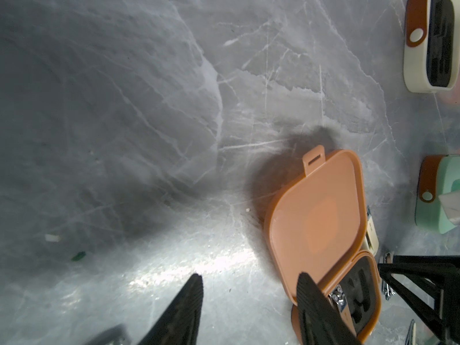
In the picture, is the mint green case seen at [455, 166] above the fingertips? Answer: yes
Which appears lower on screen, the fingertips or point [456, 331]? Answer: point [456, 331]
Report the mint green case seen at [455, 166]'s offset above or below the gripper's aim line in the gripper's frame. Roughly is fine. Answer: down 1 inch
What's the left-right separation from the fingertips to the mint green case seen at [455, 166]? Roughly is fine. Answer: right 11 inches
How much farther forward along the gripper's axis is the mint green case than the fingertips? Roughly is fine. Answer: 7 inches
